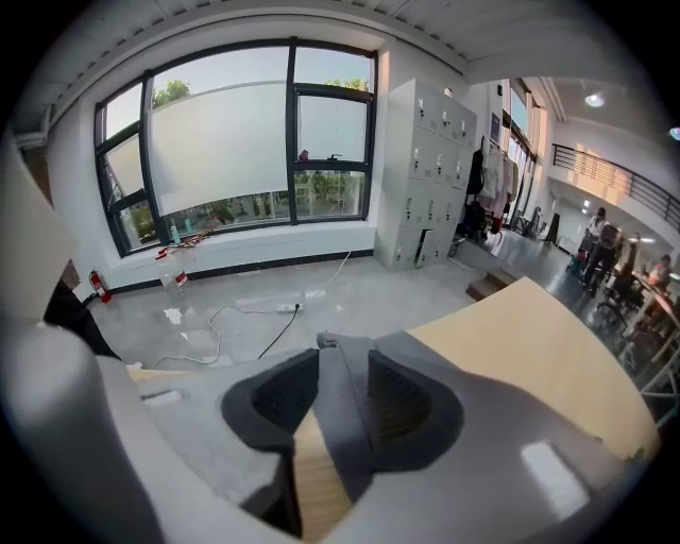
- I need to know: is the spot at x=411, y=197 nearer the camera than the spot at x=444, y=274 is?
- Yep.
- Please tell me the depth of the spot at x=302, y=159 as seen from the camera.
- About 146cm.
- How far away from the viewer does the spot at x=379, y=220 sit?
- The depth is 173cm.
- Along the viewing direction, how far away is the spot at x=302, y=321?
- 111cm, roughly.
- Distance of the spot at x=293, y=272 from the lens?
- That's 163cm.
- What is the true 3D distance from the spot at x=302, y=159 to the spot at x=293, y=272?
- The distance is about 120cm.
